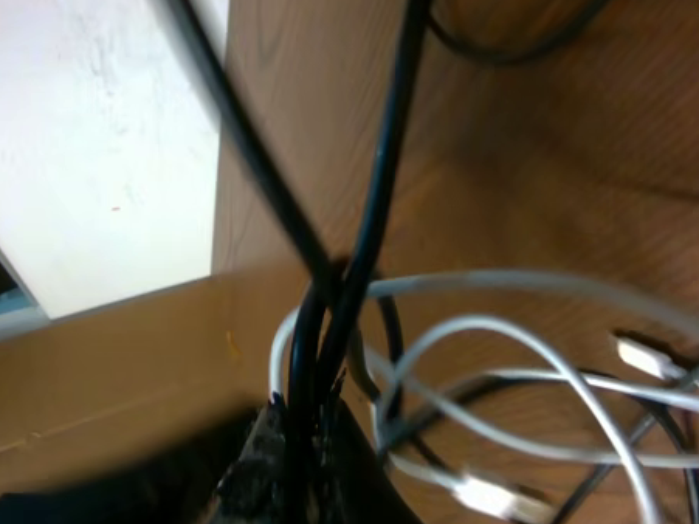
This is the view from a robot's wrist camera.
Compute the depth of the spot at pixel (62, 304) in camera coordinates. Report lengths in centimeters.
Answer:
~94.7cm
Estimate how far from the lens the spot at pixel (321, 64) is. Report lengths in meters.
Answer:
~0.380m
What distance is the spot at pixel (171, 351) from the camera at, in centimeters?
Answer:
~101.9cm
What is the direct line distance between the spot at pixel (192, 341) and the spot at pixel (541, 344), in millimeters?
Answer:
~904mm
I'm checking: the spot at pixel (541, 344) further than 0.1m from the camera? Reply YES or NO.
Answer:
YES
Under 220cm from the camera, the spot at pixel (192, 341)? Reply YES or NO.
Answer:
YES
